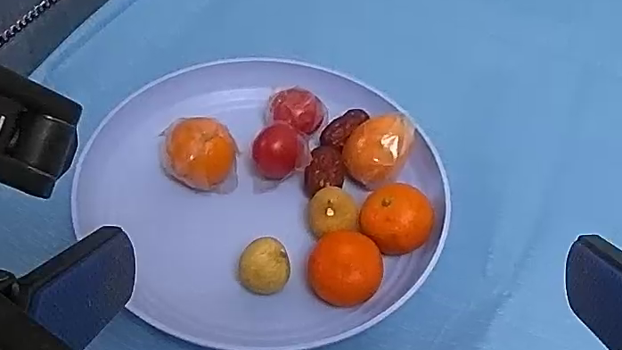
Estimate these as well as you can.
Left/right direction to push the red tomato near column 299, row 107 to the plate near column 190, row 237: left.
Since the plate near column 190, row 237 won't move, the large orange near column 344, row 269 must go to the left in the image to meet it.
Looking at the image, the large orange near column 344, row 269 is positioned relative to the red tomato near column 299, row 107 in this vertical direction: down.
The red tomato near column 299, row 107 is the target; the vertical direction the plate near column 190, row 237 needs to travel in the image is up.
